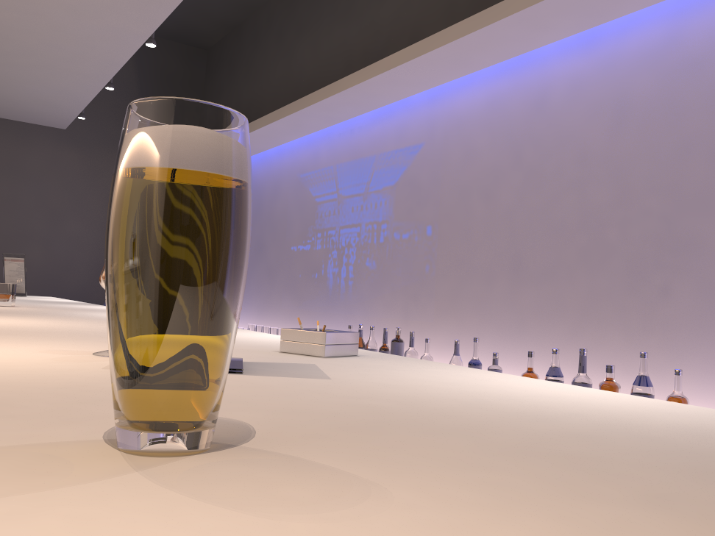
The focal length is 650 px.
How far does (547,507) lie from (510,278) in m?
2.98

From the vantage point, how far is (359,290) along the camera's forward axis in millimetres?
4435

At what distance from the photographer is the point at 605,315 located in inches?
111

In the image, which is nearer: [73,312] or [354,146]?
[73,312]

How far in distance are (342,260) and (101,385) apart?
3893 millimetres

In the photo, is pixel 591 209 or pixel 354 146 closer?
pixel 591 209

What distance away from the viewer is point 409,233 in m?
4.02

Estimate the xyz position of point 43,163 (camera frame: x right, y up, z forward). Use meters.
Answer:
(-3.16, 1.05, 6.53)

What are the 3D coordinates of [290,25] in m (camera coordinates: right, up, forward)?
(-0.58, 2.12, 5.68)

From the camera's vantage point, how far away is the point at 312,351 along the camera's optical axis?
1.33 metres

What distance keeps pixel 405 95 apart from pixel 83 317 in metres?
2.33

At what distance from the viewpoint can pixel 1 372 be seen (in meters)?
0.82

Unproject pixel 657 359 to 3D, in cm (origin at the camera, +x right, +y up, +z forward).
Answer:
(119, -37, 260)

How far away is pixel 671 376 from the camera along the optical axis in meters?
2.55

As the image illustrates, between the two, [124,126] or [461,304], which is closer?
[124,126]

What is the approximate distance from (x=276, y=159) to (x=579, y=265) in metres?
3.36

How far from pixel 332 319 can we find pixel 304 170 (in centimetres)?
129

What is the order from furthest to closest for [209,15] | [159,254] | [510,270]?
[209,15]
[510,270]
[159,254]

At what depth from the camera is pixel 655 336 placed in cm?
262

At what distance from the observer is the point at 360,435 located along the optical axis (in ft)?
1.86

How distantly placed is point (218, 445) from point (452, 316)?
126 inches

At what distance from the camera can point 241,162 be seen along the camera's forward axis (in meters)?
0.48

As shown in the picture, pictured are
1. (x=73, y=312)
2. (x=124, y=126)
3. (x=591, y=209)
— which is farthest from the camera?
(x=591, y=209)
